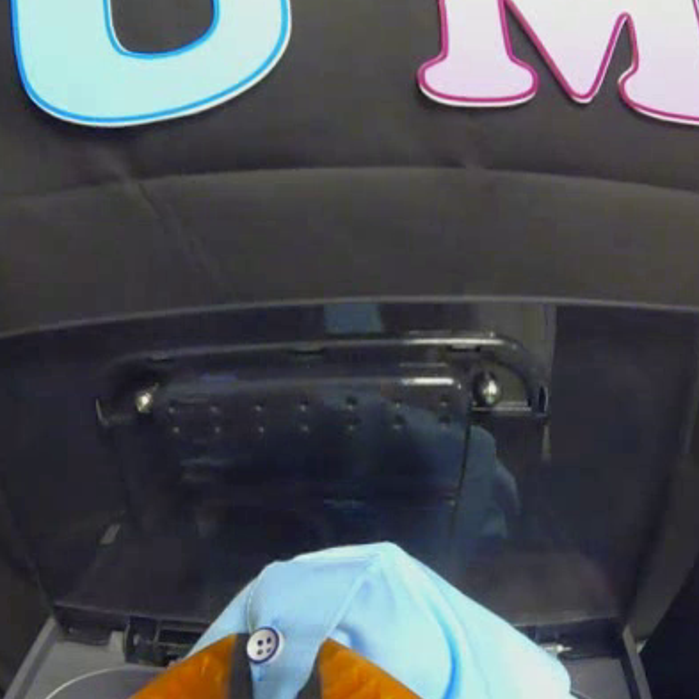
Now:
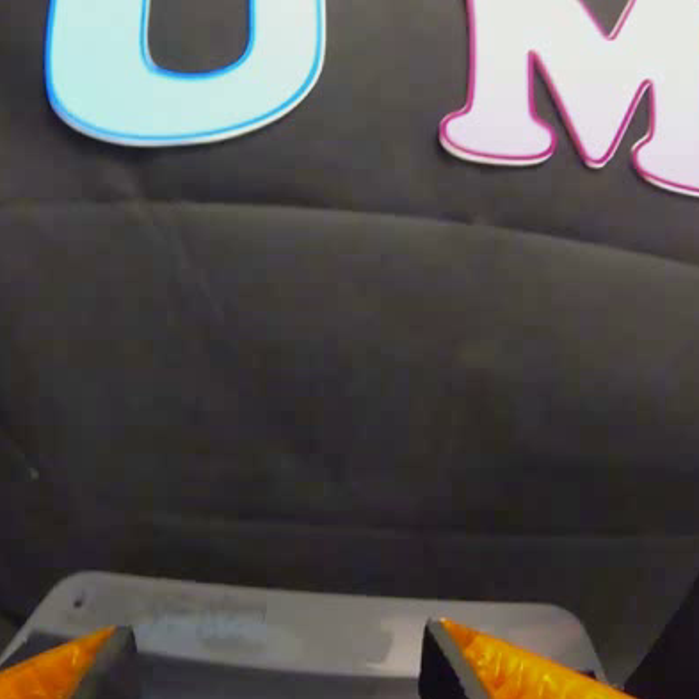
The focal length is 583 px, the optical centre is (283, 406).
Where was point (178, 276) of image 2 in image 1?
[179, 249]
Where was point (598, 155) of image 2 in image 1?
[584, 90]
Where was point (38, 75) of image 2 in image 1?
[11, 71]
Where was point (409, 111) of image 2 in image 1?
[385, 63]
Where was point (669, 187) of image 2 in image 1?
[661, 117]
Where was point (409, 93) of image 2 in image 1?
[383, 46]
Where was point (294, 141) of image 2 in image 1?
[274, 104]
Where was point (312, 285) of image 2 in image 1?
[312, 245]
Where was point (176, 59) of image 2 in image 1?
[145, 39]
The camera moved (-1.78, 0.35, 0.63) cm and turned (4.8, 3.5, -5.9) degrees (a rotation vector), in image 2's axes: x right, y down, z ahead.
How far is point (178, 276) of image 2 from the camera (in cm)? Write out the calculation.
Match in image 1: (179, 249)
Lens distortion: too large to triangulate
Estimated depth ≈ 55.2 cm
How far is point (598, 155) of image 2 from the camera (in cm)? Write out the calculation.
Match in image 1: (584, 90)
Lens distortion: too large to triangulate
Estimated depth ≈ 47.4 cm
